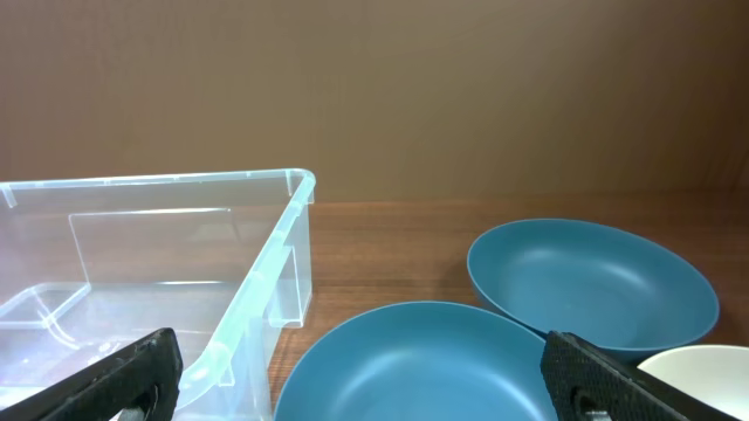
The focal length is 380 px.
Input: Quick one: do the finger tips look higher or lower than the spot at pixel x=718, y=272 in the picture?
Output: Lower.
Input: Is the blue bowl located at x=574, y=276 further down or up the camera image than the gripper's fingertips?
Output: Up.
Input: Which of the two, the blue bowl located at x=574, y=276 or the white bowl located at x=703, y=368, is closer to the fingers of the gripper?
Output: The white bowl.
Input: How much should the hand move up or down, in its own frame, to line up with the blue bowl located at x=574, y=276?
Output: Down 162 millimeters.
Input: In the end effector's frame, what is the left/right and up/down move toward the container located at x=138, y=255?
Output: Left 265 millimeters, then down 154 millimeters.
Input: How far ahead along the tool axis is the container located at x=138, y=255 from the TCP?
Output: 293 millimeters.
